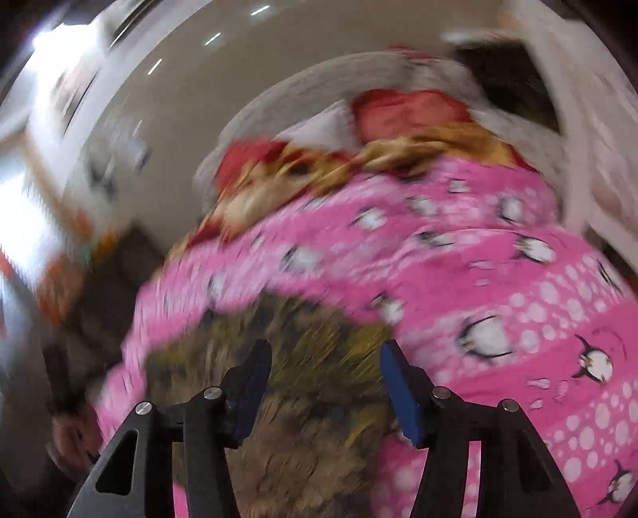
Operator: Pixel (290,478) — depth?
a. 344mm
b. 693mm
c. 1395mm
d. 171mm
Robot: d
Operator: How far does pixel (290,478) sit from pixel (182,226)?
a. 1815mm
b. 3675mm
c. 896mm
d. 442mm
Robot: a
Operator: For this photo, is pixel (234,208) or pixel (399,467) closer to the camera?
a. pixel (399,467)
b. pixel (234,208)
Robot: a
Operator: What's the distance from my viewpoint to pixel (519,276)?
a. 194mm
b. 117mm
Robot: a
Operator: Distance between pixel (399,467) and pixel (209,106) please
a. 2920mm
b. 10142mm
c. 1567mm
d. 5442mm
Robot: c
